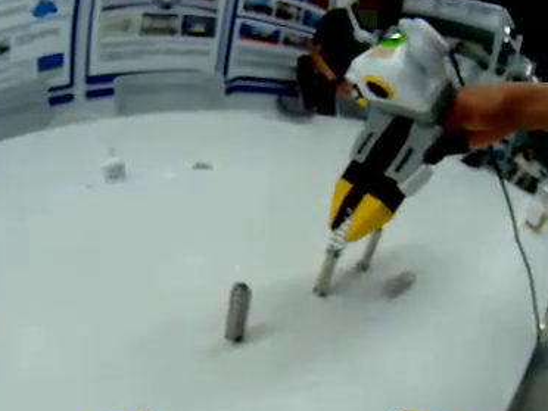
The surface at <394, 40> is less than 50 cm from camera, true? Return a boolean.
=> True
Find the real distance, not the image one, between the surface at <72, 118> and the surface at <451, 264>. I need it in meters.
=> 2.201 m.
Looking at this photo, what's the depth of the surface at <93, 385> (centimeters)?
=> 17.4 cm.
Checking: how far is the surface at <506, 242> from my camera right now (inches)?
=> 22.4 in.
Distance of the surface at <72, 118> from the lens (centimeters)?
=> 174.6 cm.
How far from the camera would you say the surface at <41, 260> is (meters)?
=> 0.284 m.
